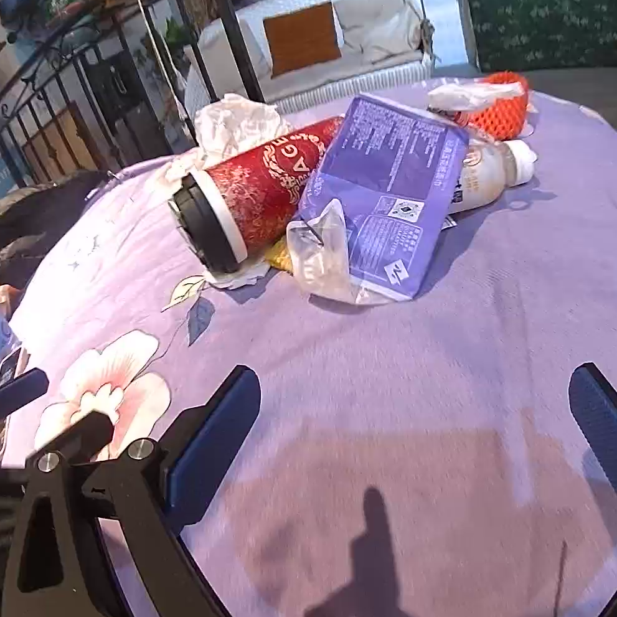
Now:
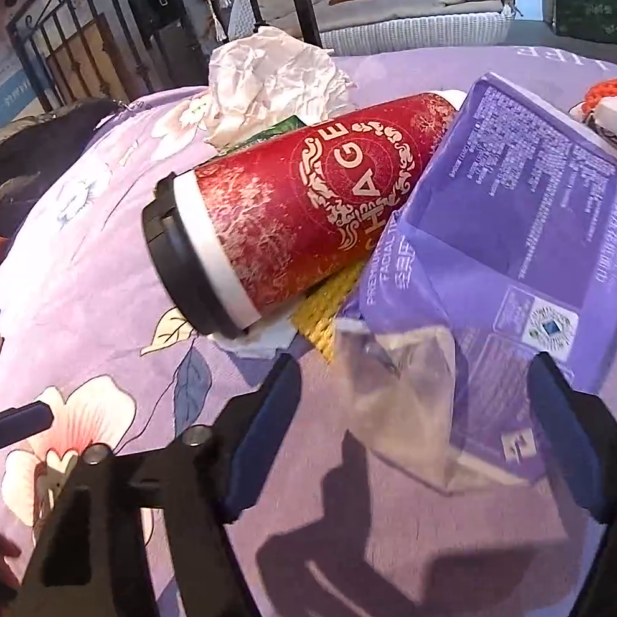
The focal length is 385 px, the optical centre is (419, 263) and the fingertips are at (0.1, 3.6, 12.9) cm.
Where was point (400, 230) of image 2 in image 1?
[316, 174]
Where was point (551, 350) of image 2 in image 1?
[405, 218]
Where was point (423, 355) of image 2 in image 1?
[330, 221]
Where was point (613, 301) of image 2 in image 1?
[446, 193]
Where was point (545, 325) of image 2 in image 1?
[403, 208]
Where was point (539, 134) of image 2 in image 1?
[393, 119]
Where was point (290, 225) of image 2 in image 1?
[260, 187]
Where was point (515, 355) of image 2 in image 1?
[383, 222]
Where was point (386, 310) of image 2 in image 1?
[312, 208]
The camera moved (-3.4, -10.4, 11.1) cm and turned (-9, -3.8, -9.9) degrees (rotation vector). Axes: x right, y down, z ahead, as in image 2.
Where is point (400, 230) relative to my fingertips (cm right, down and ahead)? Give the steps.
Match in image 1: (316, 174)
Lens distortion: small
Corrected for the turn = (316, 174) rotated by (9, 3.8, 9.9) degrees = (361, 94)
Parallax in y = 94 - 230 = -136 px
Pixels from centre = 94 - 263 = -169 px
Depth = (focal length × move down - pixels from centre × move ahead) / parallax = (385 × (-10.4) - (-169) × 11.1) / (-136) = (-4004 - (-1875.9)) / (-136) = -2128.1 / (-136) = 15.6 cm
Right of the camera = (x - centre x) × depth / focal length = (400 - 419) × 15.6 / 385 = -0.8 cm
Down from the camera = (y - centre y) × depth / focal length = (230 - 263) × 15.6 / 385 = -1.3 cm
From the fingertips = (right, down, depth) - fingertips = (-0.8, -1.3, 15.6) - (0.1, 3.6, 12.9) = (-0.9, -4.9, 2.7) cm
Would the fingertips close on that exact spot? no
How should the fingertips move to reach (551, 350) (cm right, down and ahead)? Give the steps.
Match in image 1: (405, 218)
Lens distortion: small
Corrected for the turn = (405, 218) rotated by (9, 3.8, 9.9) degrees = (444, 156)
Parallax in y = 156 - 350 = -194 px
Pixels from centre = 156 - 263 = -107 px
Depth = (focal length × move down - pixels from centre × move ahead) / parallax = (385 × (-10.4) - (-107) × 11.1) / (-194) = (-4004 - (-1187.7)) / (-194) = -2816.3 / (-194) = 14.5 cm
Right of the camera ≈ 5.3 cm
Down from the camera ≈ 3.5 cm
From the fingertips = (right, down, depth) - fingertips = (5.3, 3.5, 14.5) - (0.1, 3.6, 12.9) = (5.2, -0.1, 1.6) cm
Would the fingertips close on that exact spot? no
